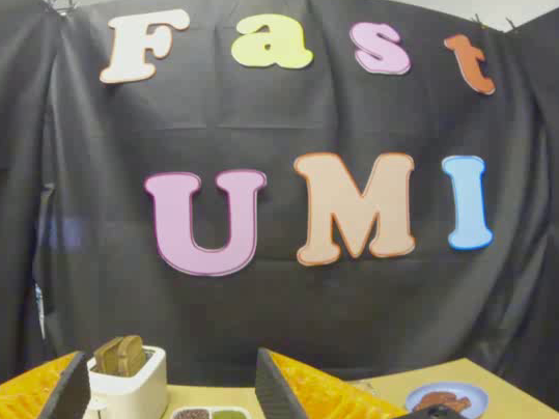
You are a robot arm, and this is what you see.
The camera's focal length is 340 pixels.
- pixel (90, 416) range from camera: 376 mm.
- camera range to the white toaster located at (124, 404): 384 mm.
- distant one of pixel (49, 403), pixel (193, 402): Pixel (193, 402).
